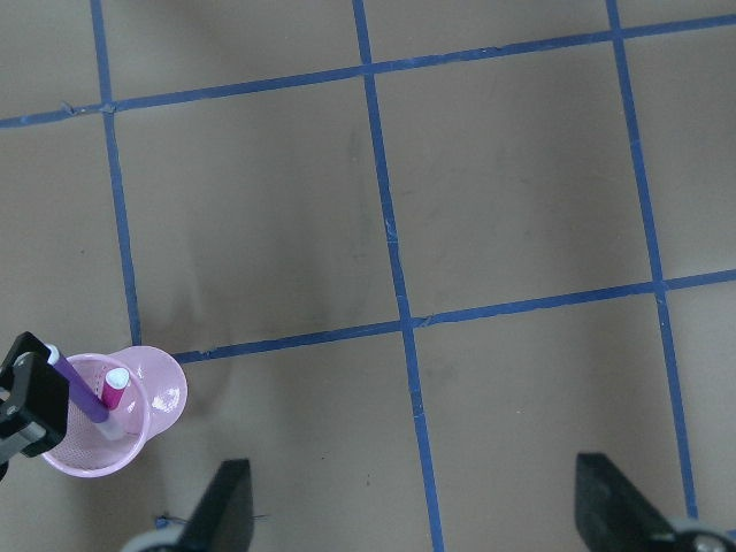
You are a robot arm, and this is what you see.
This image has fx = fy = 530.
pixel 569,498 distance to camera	49.2 centimeters
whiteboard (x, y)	Not found
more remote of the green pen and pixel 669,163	Not in view
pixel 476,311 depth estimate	49.5 centimeters
